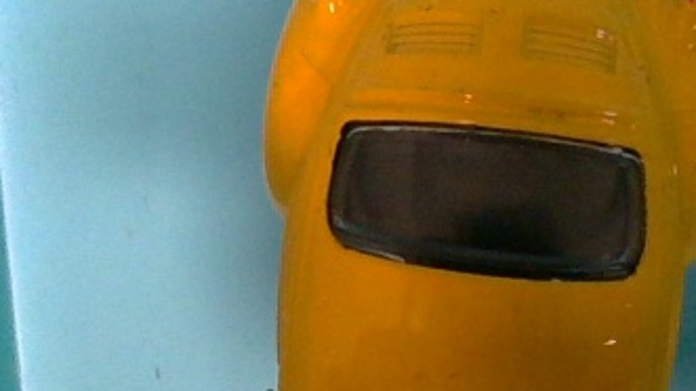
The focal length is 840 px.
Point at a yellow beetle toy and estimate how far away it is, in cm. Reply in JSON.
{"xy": [476, 337], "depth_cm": 7.1}
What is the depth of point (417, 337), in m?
0.07
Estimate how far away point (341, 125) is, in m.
0.07
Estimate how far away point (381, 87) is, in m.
0.07
